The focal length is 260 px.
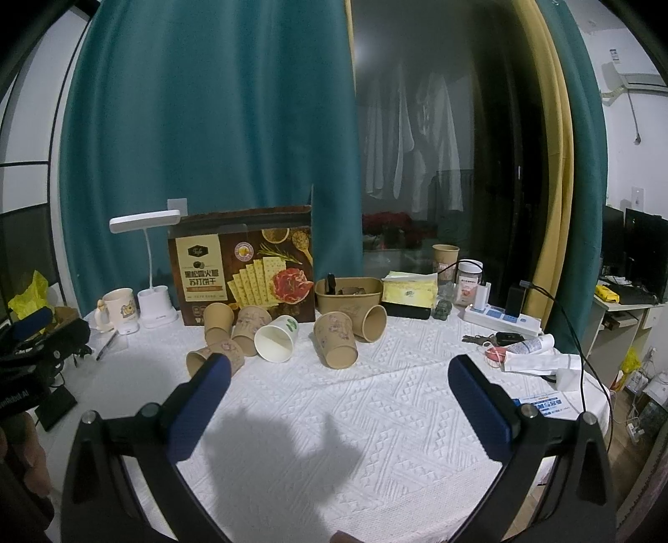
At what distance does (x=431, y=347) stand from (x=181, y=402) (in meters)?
0.466

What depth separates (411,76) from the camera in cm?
101.5

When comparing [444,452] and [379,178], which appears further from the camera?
[379,178]

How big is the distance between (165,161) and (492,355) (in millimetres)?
869

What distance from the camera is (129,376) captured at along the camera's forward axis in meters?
0.336

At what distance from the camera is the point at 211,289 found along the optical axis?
523 mm

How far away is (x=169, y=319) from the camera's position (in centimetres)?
54.8

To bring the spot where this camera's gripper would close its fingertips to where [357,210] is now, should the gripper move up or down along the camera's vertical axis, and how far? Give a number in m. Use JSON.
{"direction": "up", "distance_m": 0.202}

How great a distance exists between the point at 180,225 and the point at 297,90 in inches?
16.54

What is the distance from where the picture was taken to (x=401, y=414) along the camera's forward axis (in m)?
0.311

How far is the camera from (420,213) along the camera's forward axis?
4.183ft

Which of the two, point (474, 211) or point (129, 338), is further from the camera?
point (474, 211)

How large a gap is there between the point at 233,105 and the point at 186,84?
0.168m

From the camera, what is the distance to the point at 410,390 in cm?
35.6

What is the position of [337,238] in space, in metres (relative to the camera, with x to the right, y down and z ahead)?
(0.002, -0.101, 0.624)

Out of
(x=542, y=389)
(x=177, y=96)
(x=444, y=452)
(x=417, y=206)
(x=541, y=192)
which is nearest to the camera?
(x=444, y=452)

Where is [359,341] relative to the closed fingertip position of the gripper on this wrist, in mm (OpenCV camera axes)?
(43, 86, 367)

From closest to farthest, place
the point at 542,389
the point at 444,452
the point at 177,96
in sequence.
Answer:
the point at 444,452, the point at 542,389, the point at 177,96

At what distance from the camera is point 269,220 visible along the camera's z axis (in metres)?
0.501

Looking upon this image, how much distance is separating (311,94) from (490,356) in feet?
2.226

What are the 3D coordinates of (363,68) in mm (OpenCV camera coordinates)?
(124, -1019, 922)

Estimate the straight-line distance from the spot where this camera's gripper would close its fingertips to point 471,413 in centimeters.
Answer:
7.3

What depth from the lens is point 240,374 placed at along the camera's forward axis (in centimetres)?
39.6

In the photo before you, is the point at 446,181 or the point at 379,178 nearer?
the point at 379,178

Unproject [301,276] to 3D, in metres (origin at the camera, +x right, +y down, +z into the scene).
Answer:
(-0.077, -0.007, 0.545)

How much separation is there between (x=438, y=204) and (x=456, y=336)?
1.056m

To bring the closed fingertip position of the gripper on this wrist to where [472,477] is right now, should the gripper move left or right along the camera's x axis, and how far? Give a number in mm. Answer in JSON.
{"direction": "right", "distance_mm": 155}
